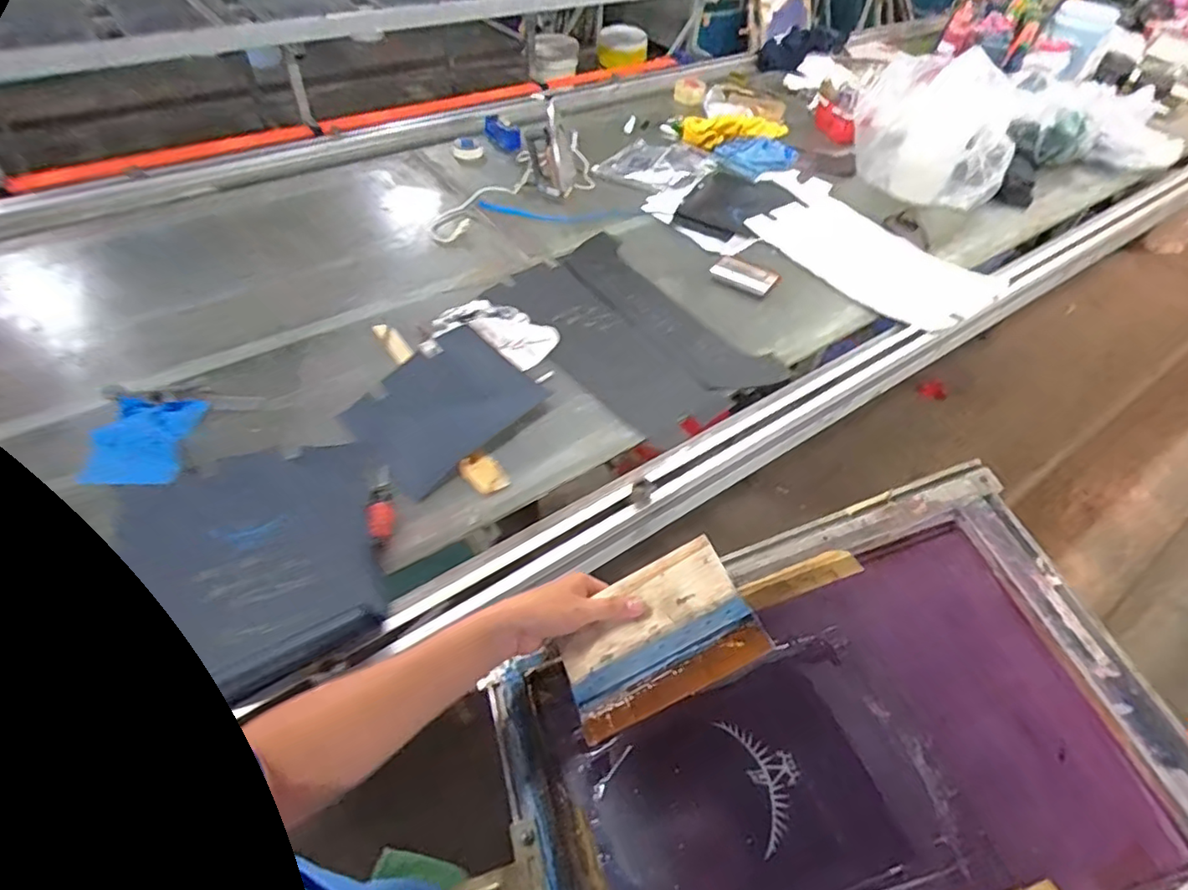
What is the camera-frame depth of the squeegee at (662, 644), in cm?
55.4
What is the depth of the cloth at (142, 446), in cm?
93.0
